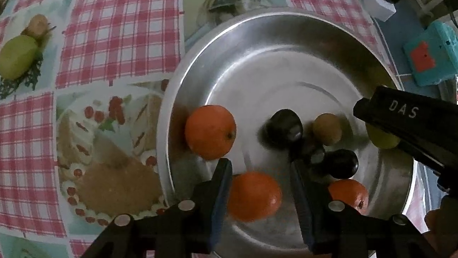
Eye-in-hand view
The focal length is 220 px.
<question>If my eyes are on the orange fruit at pixel (210,130) and I'm where the camera is, should I glance left or right to spot the green fruit at pixel (381,139)?</question>
<answer>right</answer>
<question>Suppose someone at the camera is told the orange fruit at pixel (210,130) is leftward of the green fruit at pixel (381,139). Were they told the truth?</question>
<answer>yes</answer>
